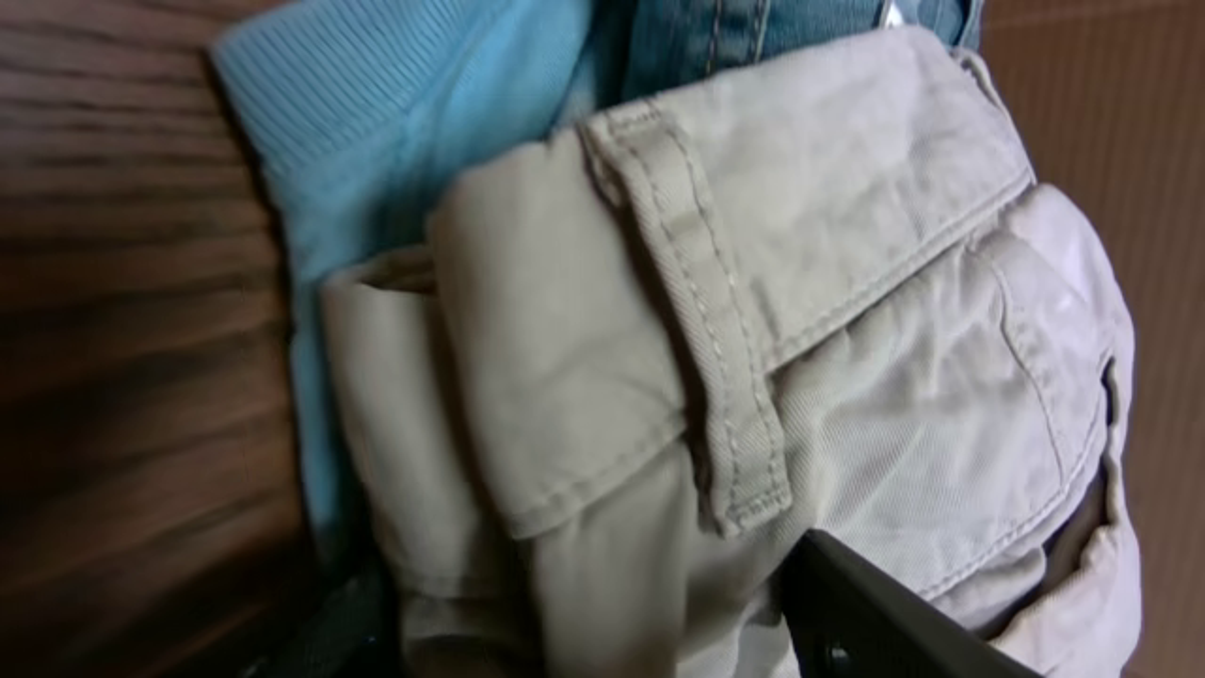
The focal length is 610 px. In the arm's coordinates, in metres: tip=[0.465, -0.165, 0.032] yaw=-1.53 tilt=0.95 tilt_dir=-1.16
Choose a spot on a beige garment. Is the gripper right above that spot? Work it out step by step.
Beige garment: at (772, 330)
Where the gripper would land: (595, 560)
Gap right in the image: about 0.002 m
Gap up in the image: about 0.038 m
Image right, in the arm's axes = (cos(yaw), sin(yaw)) = (cos(-1.53), sin(-1.53)) = (0.041, -0.999)
Image up, in the arm's axes = (-sin(yaw), cos(yaw)) = (0.999, 0.041)
Move = gap right * image right + gap up * image up = 0.002 * (0.041, -0.999) + 0.038 * (0.999, 0.041) = (0.038, 0.000) m
Target = tip + move = (0.465, -0.165) + (0.038, 0.000) = (0.503, -0.165) m
Length of the move = sqrt(0.038^2 + 0.000^2) = 0.038 m
Lined up (within 0.02 m)? 0.038 >= 0.02, so no
